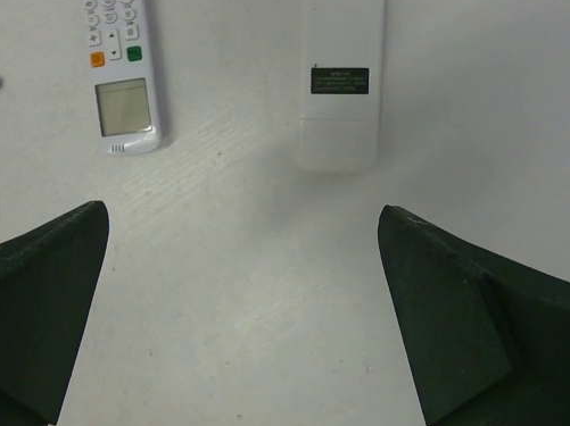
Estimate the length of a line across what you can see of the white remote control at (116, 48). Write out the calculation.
Actual size: about 4.2 cm
Opposite edges: (89, 52), (149, 44)
Size in pixels = sqrt((149 - 89)^2 + (52 - 44)^2) = 61 px
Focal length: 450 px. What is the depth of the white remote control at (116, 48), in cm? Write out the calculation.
Depth = focal length * actual size / size in pixels = 450 * 4.2 / 61 = 31.0 cm
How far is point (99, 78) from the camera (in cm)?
30.3
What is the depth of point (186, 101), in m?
0.320
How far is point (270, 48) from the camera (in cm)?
31.1
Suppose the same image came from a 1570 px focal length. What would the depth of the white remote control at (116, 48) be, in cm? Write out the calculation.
Depth = focal length * actual size / size in pixels = 1570 * 4.2 / 61 = 108.1 cm
